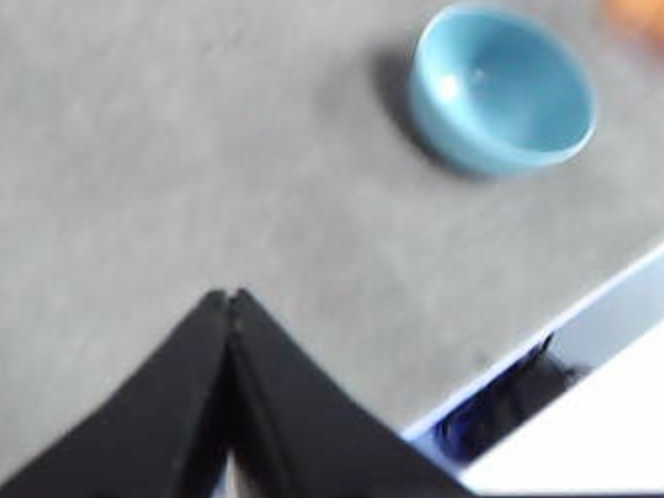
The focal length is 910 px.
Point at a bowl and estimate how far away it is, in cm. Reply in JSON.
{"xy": [505, 87], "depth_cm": 62.3}
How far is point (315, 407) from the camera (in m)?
0.094
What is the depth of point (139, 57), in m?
0.561
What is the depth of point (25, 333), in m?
0.446
